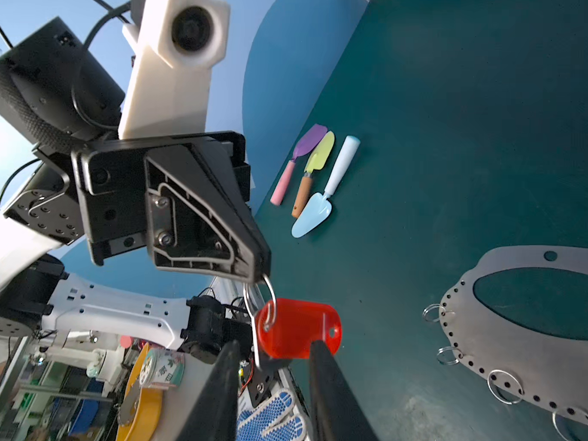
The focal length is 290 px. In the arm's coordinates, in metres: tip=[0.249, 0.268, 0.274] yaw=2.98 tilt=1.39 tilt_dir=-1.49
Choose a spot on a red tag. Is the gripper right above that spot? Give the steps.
Red tag: at (307, 322)
Where the gripper would land: (560, 434)
Offset right in the picture ≈ -0.003 m
Offset up in the picture ≈ 0.016 m
Picture right, in the arm's axes = (cos(yaw), sin(yaw)) = (cos(2.98), sin(2.98)) = (-0.987, 0.161)
Picture up, in the arm's axes = (-sin(yaw), cos(yaw)) = (-0.161, -0.987)
Move = offset right · picture right + offset up · picture up = -0.003 · (-0.987, 0.161) + 0.016 · (-0.161, -0.987) = (0.000, -0.016) m
Goal = tip + move = (0.249, 0.268) + (0.000, -0.016) = (0.249, 0.252) m
Distance to move = √(0.000² + (-0.016)²) = 0.016 m
Lined up (within 0.02 m)? 0.016 < 0.02, so yes
